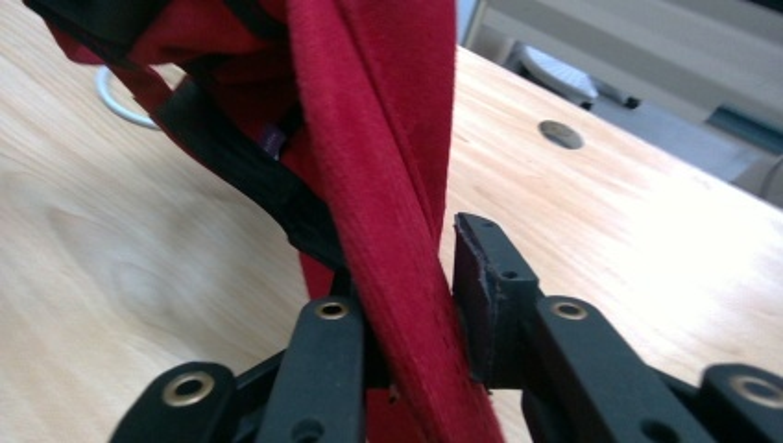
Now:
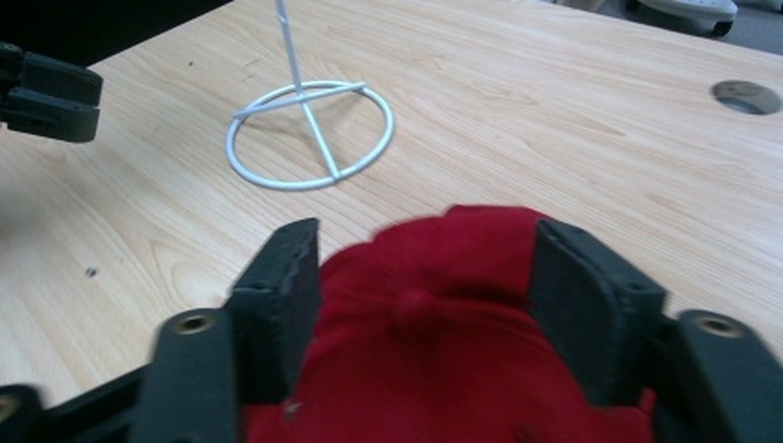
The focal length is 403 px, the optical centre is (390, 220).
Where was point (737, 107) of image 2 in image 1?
[554, 142]
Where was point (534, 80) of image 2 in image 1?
hidden
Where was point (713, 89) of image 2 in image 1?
[540, 124]
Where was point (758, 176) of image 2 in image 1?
[553, 188]
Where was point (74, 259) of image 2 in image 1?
out of view
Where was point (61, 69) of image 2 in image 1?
moved
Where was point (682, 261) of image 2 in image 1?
hidden
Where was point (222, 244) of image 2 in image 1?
[73, 162]
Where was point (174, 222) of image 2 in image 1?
[19, 133]
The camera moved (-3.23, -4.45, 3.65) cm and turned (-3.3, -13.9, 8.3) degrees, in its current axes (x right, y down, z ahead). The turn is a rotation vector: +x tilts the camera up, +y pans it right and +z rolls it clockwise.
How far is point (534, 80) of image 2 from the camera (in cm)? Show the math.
Match in image 1: hidden, so can't triangulate
Depth by eye ≈ 36.0 cm
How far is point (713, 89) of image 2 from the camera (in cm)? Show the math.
Match in image 1: (540, 124)
Lens distortion: small
With the camera's turn undone = (540, 124) rotated by (3.3, 13.9, -8.3) degrees = (648, 53)
Parallax in x = 648 - 713 = -65 px
Pixels from centre = 648 - 390 = 258 px
Depth = (focal length · move right - pixels from centre · move ahead) / parallax = (403 · (-3.23) - 258 · 3.65) / (-65) = (-1301.69 - 941.7) / (-65) = -2243.39 / (-65) = 34.5 cm
